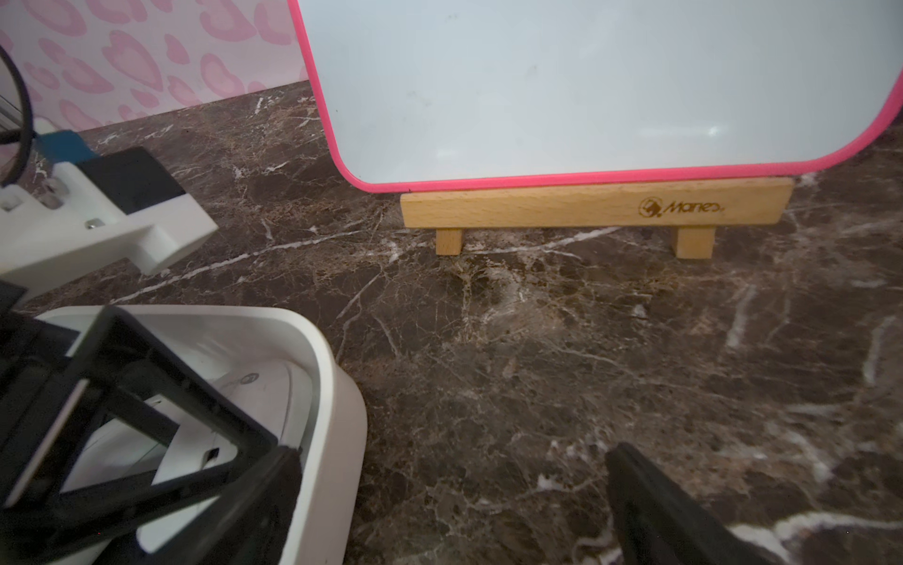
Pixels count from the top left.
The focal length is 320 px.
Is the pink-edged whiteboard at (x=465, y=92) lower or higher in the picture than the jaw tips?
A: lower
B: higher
B

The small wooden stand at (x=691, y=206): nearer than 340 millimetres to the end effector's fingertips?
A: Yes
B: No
A

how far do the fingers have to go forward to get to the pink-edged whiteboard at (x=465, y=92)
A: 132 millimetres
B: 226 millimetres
A

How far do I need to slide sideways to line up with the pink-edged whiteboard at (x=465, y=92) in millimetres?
8 millimetres right

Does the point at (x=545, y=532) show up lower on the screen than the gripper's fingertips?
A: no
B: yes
B

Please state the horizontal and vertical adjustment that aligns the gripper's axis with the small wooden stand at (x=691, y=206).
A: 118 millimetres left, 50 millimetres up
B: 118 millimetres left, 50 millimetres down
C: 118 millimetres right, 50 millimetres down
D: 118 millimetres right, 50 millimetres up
D

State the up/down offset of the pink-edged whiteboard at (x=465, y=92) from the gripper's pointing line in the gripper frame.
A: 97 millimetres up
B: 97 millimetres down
A

